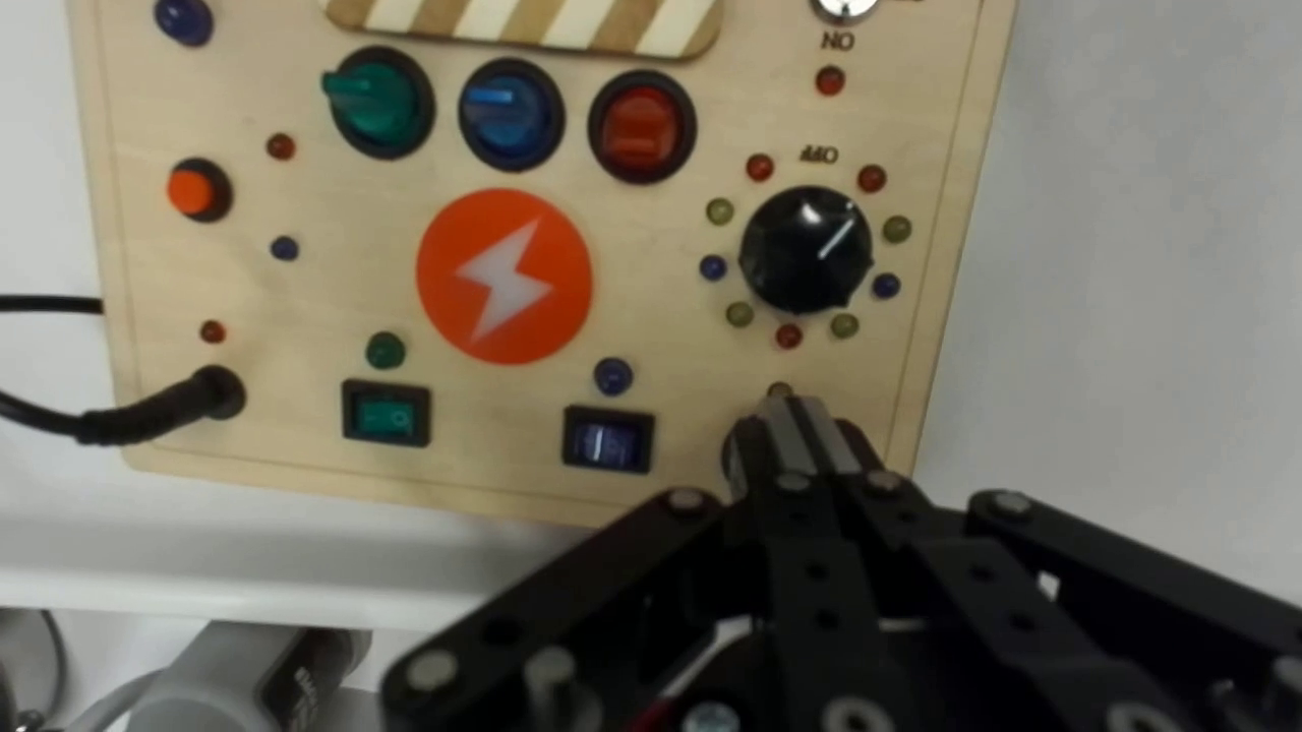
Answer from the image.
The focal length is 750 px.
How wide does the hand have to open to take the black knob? 26 mm
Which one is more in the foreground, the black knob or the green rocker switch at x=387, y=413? The black knob
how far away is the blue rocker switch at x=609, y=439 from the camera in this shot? 175 mm
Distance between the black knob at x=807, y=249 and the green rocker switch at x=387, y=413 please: 104 mm
